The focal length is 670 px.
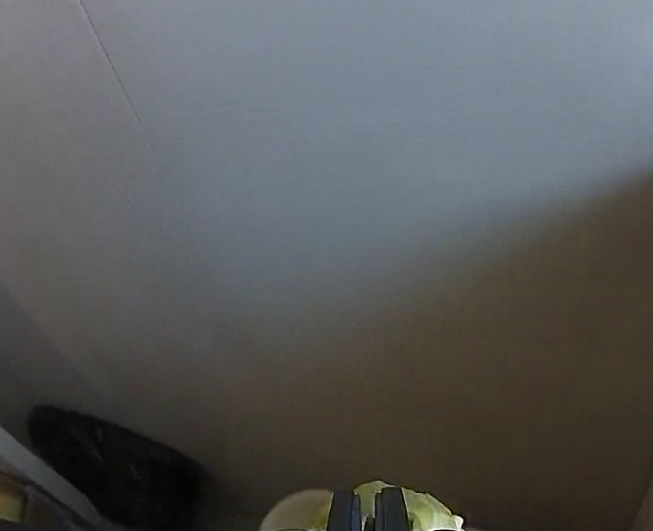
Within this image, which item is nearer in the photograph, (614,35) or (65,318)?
(614,35)

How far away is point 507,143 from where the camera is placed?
33.3cm

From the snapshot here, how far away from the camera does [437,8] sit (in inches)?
11.43

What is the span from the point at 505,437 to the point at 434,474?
0.128 metres

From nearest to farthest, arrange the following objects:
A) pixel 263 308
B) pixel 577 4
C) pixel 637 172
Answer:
pixel 577 4
pixel 637 172
pixel 263 308

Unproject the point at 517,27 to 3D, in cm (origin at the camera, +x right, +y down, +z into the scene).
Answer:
(8.4, -11.0, 28.3)

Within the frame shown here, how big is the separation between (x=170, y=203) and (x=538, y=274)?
25.5 centimetres

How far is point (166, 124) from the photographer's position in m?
0.408

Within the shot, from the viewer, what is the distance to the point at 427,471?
654 millimetres

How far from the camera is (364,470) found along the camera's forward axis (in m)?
0.706

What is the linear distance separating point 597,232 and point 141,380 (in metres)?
0.533

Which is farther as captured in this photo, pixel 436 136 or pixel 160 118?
pixel 160 118

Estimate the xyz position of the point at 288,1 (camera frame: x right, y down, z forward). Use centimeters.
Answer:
(-2.0, -13.1, 31.4)

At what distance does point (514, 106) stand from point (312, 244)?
17.8cm

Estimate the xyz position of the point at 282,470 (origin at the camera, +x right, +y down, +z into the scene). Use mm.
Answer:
(-55, 246, 781)

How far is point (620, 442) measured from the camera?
19.53 inches

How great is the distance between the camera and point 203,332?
23.30 inches

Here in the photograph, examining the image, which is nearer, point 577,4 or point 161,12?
point 577,4

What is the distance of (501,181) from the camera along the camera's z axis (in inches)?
13.91

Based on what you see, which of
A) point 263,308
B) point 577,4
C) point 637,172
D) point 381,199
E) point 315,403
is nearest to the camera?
point 577,4

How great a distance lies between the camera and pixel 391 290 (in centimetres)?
45.6

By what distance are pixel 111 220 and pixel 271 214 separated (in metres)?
0.151

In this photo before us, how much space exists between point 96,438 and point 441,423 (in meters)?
0.534
